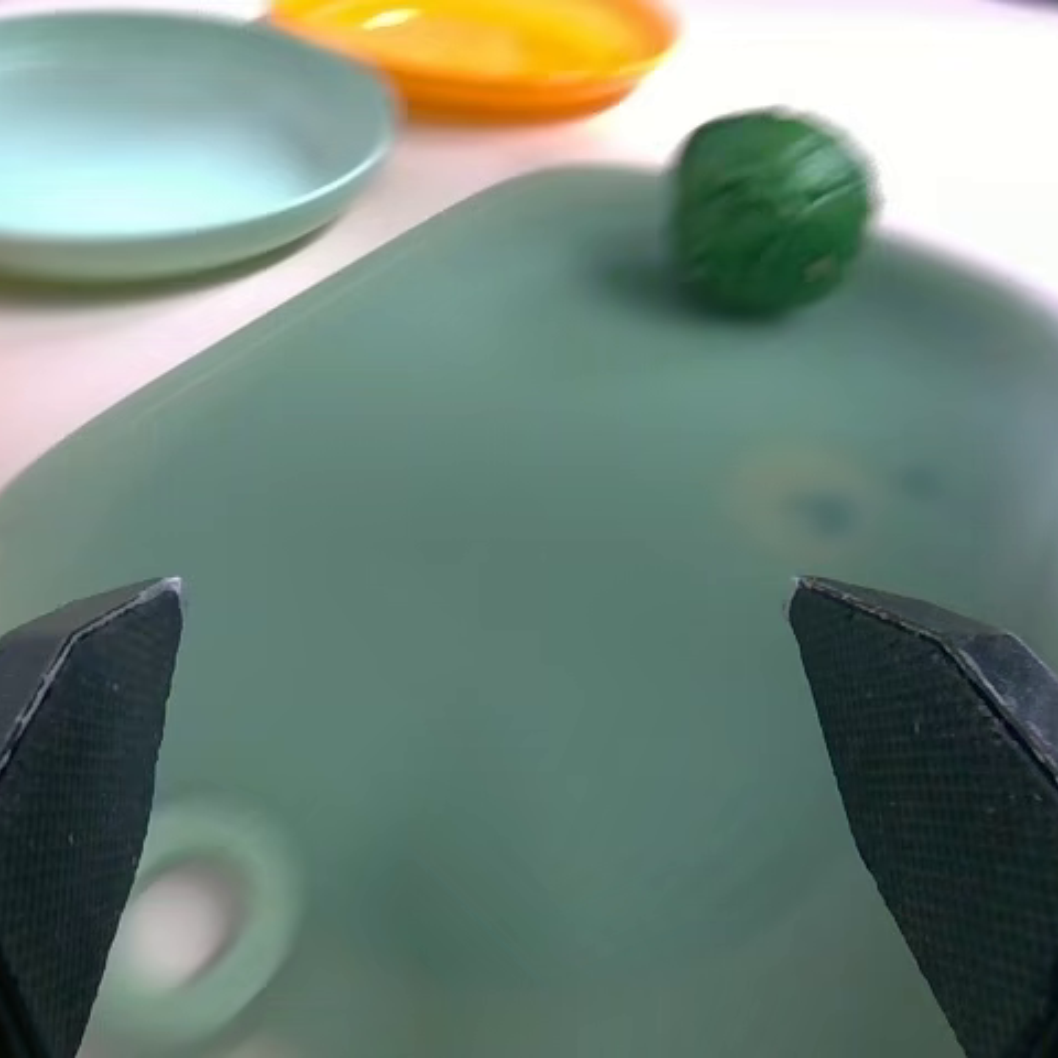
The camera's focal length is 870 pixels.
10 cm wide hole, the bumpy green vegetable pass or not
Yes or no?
yes
